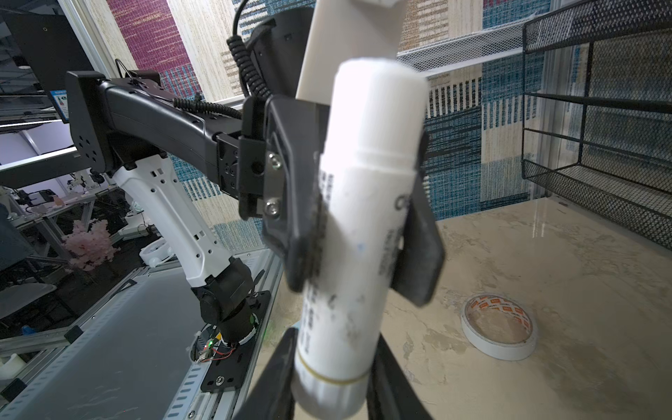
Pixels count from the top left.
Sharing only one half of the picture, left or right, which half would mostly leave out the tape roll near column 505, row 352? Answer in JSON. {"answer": "left"}
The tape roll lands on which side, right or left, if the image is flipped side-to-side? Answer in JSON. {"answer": "left"}
